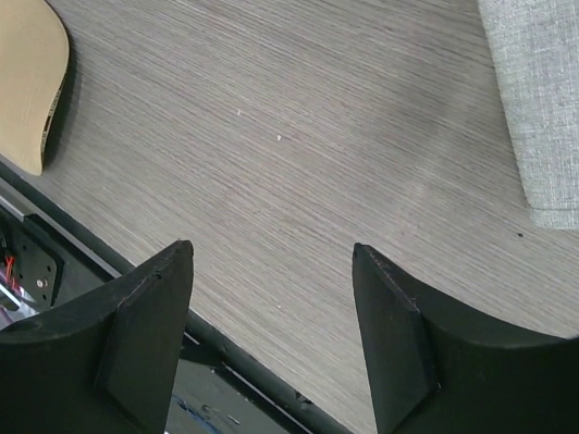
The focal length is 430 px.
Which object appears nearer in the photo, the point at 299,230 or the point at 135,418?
the point at 135,418

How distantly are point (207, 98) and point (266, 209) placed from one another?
9.0 cm

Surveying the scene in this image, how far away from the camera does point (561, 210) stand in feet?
0.66

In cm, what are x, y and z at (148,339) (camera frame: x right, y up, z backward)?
(-3.3, -2.9, -10.0)

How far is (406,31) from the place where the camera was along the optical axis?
0.23 meters

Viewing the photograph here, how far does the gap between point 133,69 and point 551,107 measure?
0.921 feet

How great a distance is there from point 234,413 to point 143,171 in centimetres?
22.4

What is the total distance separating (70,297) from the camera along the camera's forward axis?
43.9cm

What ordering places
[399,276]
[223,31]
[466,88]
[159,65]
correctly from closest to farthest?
[399,276] → [466,88] → [223,31] → [159,65]

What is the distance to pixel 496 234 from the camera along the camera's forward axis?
238 mm

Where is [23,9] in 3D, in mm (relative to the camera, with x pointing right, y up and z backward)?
(-224, 175, -343)

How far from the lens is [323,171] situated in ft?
0.90

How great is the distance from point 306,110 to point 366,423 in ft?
0.75

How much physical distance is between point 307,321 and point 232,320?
0.227 ft

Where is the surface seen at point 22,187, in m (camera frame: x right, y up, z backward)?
(-0.283, 0.031, -0.440)

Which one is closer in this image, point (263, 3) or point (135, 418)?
point (135, 418)

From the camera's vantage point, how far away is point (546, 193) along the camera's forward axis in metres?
0.20

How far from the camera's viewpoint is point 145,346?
98mm

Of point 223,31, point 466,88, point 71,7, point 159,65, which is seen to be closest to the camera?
point 466,88

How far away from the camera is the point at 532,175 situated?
20.5 centimetres

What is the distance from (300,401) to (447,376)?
30.6 cm

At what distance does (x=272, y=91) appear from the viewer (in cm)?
27.6

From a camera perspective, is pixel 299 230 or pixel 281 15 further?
pixel 299 230
